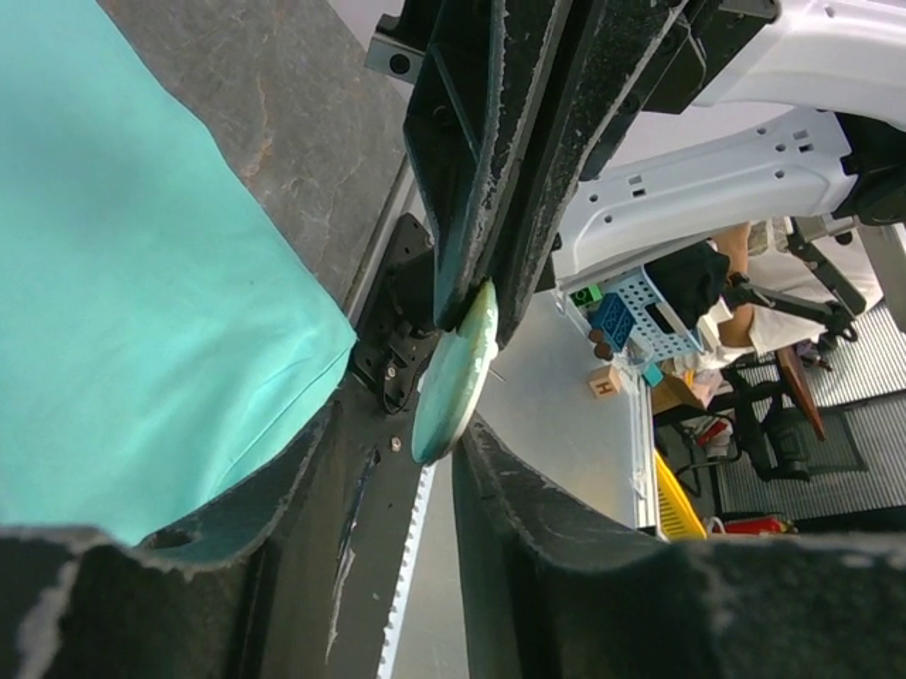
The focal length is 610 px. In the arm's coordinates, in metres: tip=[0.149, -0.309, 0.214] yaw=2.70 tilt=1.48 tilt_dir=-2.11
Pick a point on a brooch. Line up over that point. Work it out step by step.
Brooch: pixel (456, 378)
Going straight down, the gripper lands at: (63, 552)
Error right in the image ≈ -0.015 m, ignoring height (the point only appears right of the landing spot because of the viewpoint)
Error up in the image ≈ -0.006 m, ignoring height (the point only appears above the landing spot because of the viewpoint)
Image right, in the arm's axes = (cos(yaw), sin(yaw)) = (cos(2.70), sin(2.70)) = (-0.904, 0.427)
Image up, in the arm's axes = (-sin(yaw), cos(yaw)) = (-0.427, -0.904)
Move = error right * image right + error up * image up = -0.015 * (-0.904, 0.427) + (-0.006) * (-0.427, -0.904) = (0.016, -0.001) m
Target = tip + move = (0.149, -0.309) + (0.016, -0.001) = (0.165, -0.310) m
Distance to move = sqrt(0.016^2 + (-0.001)^2) = 0.016 m
Already lined up (within 0.02 m)? 0.016 < 0.02, so yes
